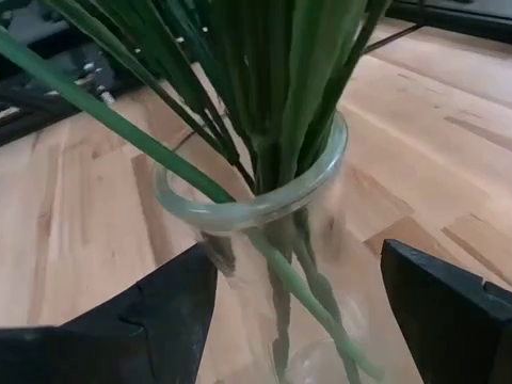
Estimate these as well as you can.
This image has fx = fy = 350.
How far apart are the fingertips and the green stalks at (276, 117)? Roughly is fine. 5 cm
